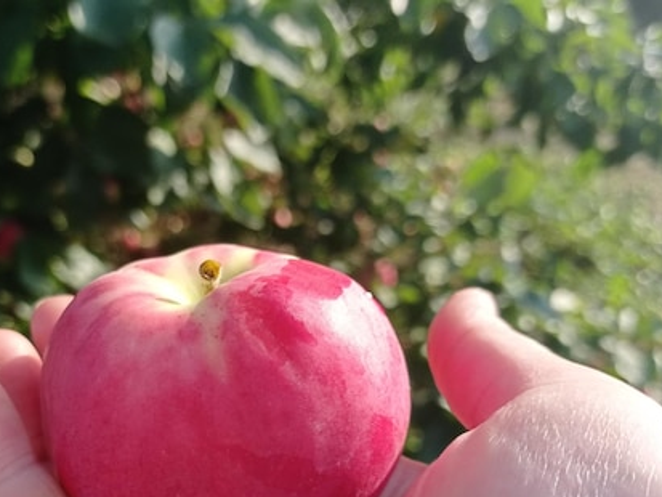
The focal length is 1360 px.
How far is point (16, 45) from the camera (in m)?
0.323
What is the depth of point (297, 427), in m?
0.259
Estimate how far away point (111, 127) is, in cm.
36.4
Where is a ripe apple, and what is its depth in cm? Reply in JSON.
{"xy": [225, 406], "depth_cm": 25.6}
